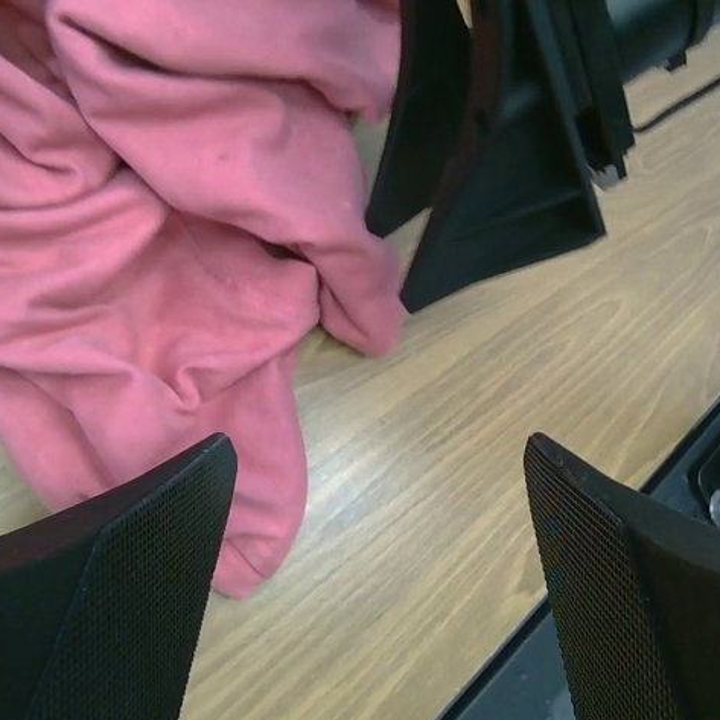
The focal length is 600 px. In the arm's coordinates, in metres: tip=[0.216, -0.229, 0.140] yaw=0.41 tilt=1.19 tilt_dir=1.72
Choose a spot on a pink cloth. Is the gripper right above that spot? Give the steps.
Pink cloth: at (139, 191)
Spot straight below the gripper: (242, 473)
Gap right in the picture: about -0.052 m
Gap up in the picture: about 0.098 m
Picture right, in the arm's axes = (cos(yaw), sin(yaw)) = (cos(0.41), sin(0.41)) = (0.917, 0.399)
Picture up, in the arm's axes = (-sin(yaw), cos(yaw)) = (-0.399, 0.917)
Move = gap right * picture right + gap up * picture up = -0.052 * (0.917, 0.399) + 0.098 * (-0.399, 0.917) = (-0.087, 0.069) m
Target = tip + move = (0.216, -0.229) + (-0.087, 0.069) = (0.129, -0.160) m
Distance to move = sqrt((-0.087)^2 + 0.069^2) = 0.111 m
Lined up (within 0.02 m)? 0.111 >= 0.02, so no
